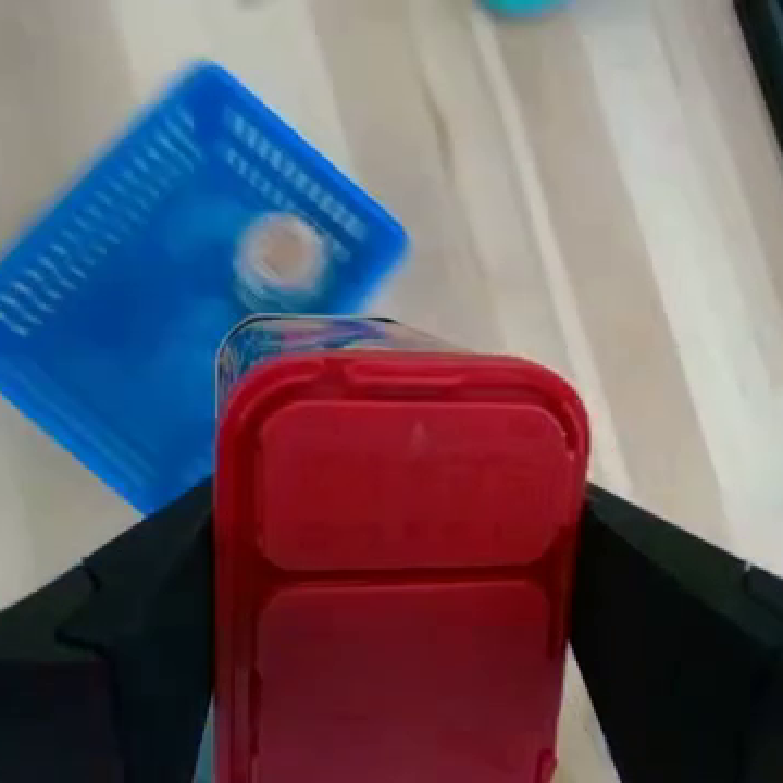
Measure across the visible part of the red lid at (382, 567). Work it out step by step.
Physical size ≈ 4.5 cm
Endpoints: (218, 567), (573, 567)
Size in pixels = 573 - 218 = 355 px
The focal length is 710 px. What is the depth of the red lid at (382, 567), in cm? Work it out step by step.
Distance from the camera = focal length · physical size / size in pixels = 710 · 4.5 / 355 = 9.0 cm
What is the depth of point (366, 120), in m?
0.354
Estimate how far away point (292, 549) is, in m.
0.085
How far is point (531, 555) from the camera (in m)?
0.089
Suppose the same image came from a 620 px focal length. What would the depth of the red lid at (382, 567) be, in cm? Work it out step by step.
Distance from the camera = focal length · physical size / size in pixels = 620 · 4.5 / 355 = 7.9 cm
